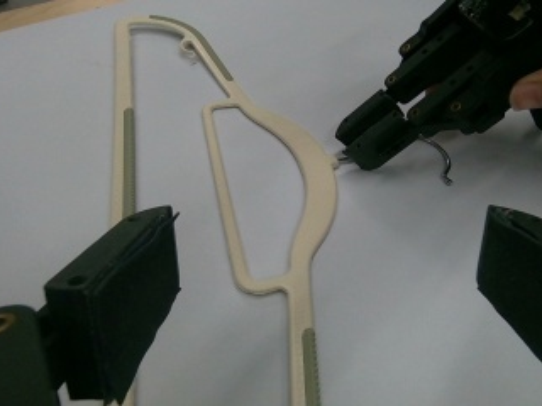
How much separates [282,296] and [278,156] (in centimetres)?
9.7

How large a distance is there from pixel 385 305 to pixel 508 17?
0.15 meters

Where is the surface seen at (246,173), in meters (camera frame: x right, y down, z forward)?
(-0.015, -0.018, 0.225)

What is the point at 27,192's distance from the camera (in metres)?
0.21

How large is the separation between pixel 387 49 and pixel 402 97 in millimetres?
141

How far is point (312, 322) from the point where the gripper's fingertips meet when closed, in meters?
0.07

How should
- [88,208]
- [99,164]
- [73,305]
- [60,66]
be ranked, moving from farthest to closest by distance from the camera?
[60,66], [99,164], [88,208], [73,305]

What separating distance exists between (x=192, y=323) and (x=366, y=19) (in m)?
0.35

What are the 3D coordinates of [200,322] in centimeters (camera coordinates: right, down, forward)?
(-3.1, 5.3, 16.4)

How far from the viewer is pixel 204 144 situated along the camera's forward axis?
24.1 centimetres

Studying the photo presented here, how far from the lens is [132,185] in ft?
0.70

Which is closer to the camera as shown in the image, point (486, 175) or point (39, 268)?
point (39, 268)

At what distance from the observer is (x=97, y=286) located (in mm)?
65

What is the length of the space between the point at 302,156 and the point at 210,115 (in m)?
0.07

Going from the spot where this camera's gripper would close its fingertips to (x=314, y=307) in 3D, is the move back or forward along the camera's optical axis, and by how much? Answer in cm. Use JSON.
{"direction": "forward", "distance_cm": 5.7}

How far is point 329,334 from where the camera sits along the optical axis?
6.34 inches

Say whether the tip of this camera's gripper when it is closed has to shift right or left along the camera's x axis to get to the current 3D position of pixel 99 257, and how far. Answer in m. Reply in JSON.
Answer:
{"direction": "left", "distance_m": 0.048}

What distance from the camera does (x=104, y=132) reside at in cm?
24.5

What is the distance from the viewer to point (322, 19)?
1.219 feet

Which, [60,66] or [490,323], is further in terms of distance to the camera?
[60,66]

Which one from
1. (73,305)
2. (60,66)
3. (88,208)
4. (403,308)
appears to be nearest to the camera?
(73,305)

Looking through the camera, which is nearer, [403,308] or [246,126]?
[403,308]

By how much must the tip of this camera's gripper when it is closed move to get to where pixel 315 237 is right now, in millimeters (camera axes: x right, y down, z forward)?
(8, 11, 79)

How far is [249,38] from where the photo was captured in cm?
33.8

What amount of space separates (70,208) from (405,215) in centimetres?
18.5

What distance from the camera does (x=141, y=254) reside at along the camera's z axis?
0.08m

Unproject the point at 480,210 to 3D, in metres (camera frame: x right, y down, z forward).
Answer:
(0.124, 0.005, 0.211)
